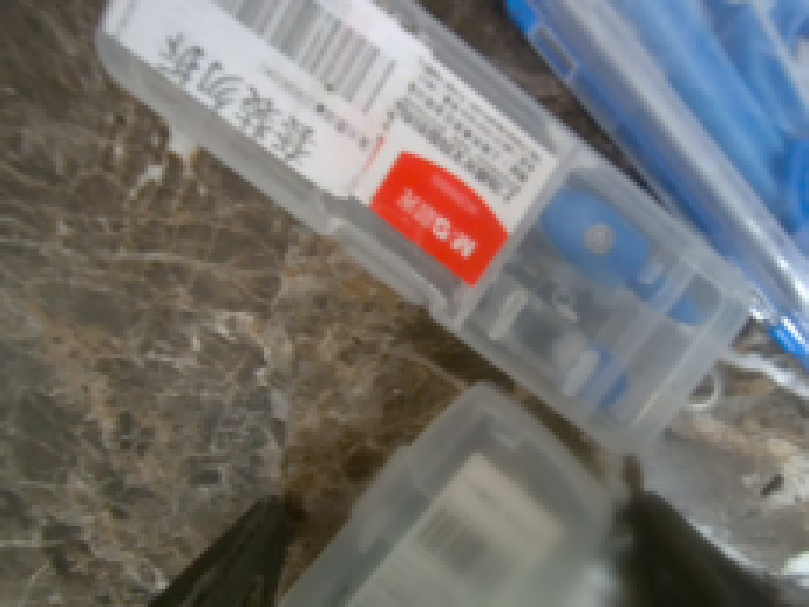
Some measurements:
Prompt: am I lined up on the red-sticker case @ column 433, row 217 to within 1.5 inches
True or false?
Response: False.

